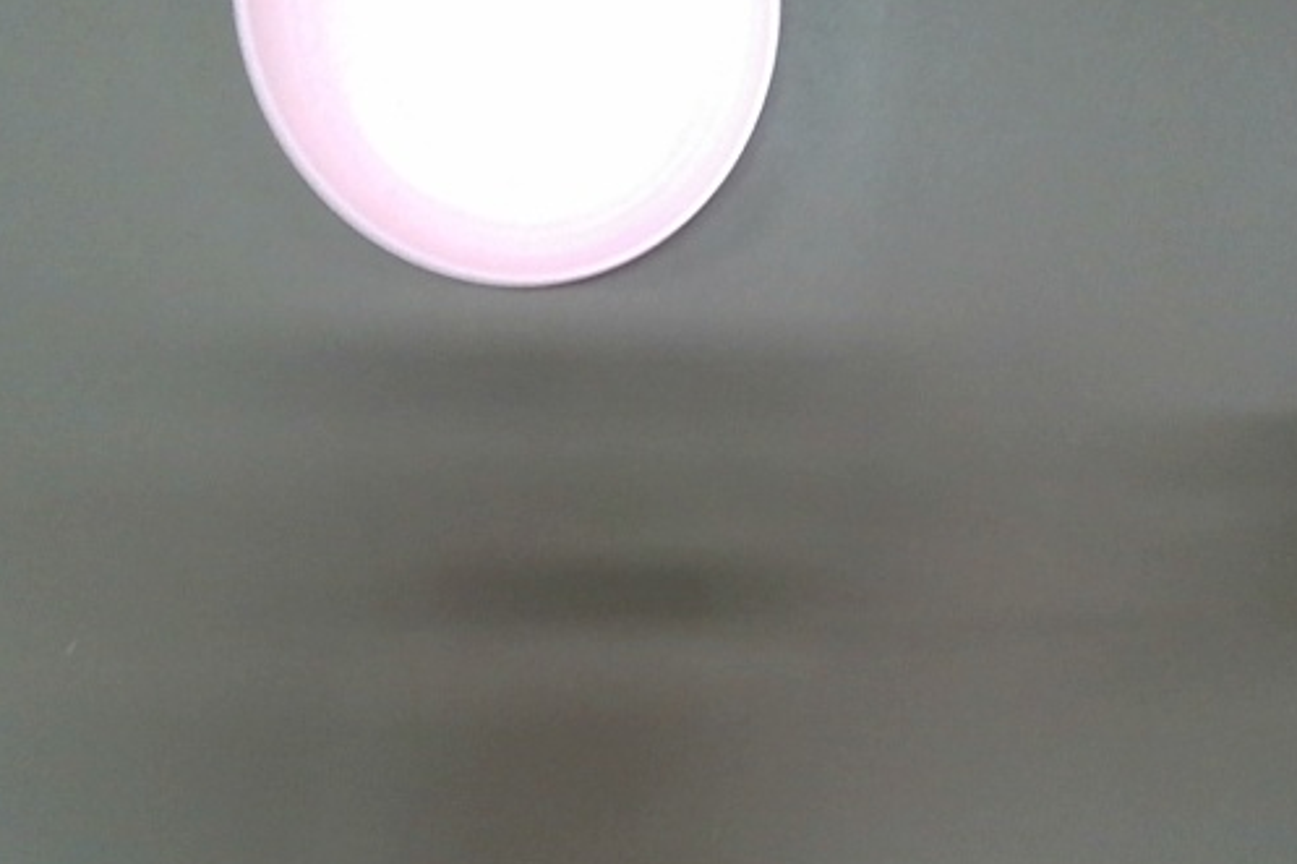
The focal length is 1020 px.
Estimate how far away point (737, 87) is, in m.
0.385
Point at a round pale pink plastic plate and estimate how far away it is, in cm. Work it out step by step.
Location: (512, 79)
Opposite edges: (254, 87), (768, 87)
Size in pixels = 768 − 254 = 514 px
True size ≈ 19.0 cm
Depth = focal length × true size / size in pixels = 1020 × 19.0 / 514 = 37.7 cm
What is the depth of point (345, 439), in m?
0.440
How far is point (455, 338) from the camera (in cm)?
42.9
